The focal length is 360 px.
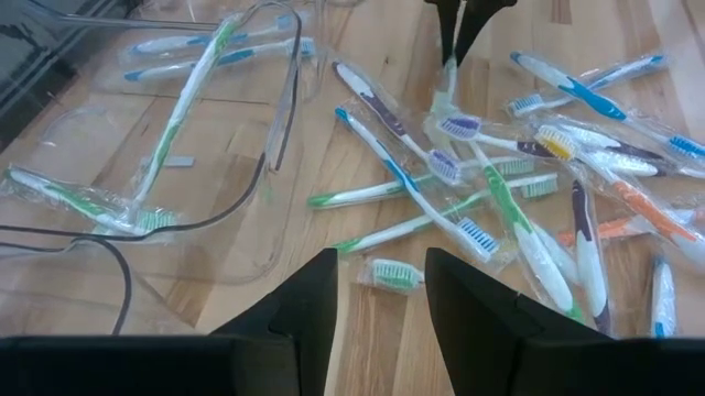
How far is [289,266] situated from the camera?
0.820ft

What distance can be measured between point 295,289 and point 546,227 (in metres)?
0.243

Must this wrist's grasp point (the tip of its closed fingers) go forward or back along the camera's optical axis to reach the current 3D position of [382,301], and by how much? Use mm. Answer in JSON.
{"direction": "forward", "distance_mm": 128}

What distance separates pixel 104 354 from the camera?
34 millimetres

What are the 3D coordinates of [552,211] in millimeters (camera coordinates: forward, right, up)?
(269, 150, -8)

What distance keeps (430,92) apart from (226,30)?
18.6 centimetres

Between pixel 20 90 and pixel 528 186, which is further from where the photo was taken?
pixel 20 90

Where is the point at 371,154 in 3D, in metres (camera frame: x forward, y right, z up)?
(0.299, 0.014, 0.039)

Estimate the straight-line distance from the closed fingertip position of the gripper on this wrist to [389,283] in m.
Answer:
0.130

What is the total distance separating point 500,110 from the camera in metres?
0.326

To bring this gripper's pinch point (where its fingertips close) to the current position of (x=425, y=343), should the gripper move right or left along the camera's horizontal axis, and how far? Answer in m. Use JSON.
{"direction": "right", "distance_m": 0.035}

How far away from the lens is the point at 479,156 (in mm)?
281

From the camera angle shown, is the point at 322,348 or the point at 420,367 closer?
the point at 322,348

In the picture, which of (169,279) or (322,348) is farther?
(169,279)

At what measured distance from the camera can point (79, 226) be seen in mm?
264

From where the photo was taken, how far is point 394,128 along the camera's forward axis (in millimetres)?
306

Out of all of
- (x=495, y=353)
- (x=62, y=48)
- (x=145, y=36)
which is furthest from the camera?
(x=145, y=36)

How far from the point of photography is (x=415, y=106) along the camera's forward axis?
0.329 metres

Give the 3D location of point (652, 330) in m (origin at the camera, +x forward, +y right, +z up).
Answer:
(0.216, 0.182, -0.079)

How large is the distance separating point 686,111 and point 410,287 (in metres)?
0.317

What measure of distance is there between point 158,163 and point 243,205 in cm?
6.6

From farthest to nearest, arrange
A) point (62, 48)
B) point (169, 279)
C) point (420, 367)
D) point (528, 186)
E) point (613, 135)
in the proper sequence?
point (62, 48), point (613, 135), point (528, 186), point (169, 279), point (420, 367)

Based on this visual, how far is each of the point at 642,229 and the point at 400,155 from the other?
0.187 metres

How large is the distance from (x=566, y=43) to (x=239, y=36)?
345 millimetres

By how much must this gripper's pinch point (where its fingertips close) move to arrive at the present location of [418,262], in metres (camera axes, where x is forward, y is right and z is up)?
(0.141, 0.034, -0.024)

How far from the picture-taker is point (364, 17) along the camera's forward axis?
398 mm

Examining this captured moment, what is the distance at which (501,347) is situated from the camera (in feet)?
0.208
